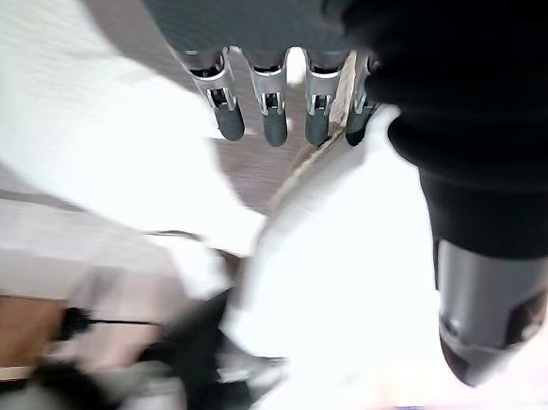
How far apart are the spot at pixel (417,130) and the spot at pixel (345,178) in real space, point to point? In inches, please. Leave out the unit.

3

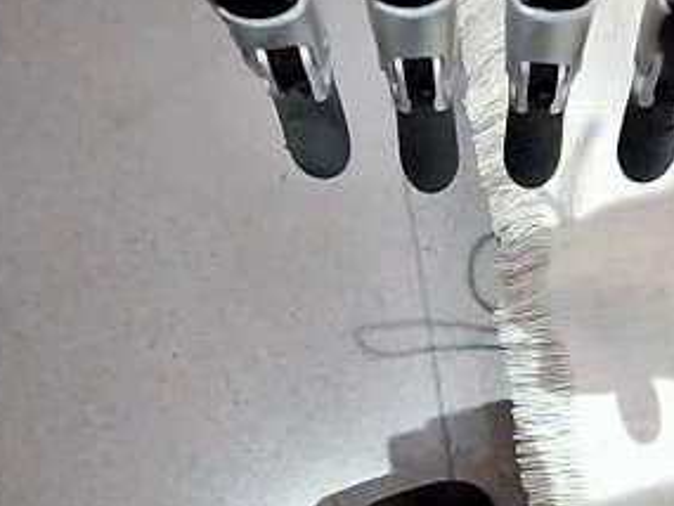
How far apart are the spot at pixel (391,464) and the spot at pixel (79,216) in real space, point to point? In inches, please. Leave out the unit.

13

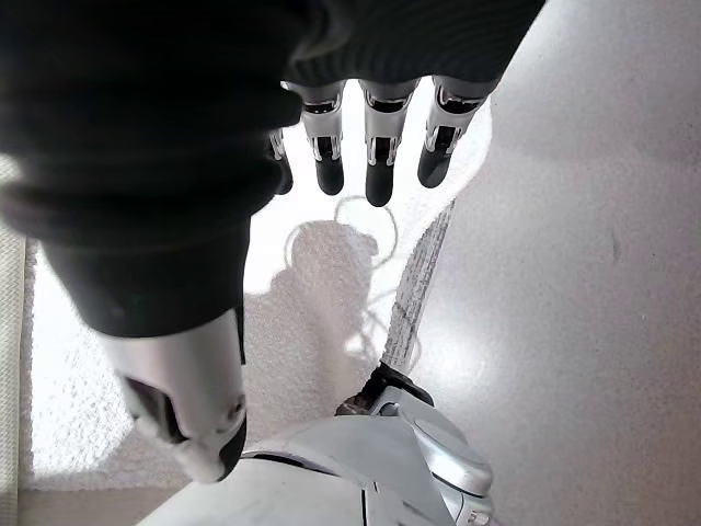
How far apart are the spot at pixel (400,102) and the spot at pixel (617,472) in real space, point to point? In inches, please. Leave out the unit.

29

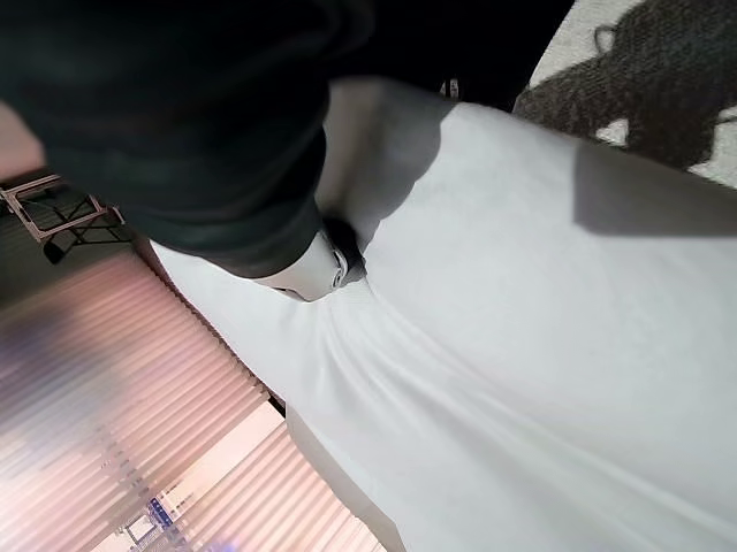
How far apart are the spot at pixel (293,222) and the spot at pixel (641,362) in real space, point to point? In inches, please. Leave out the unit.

4

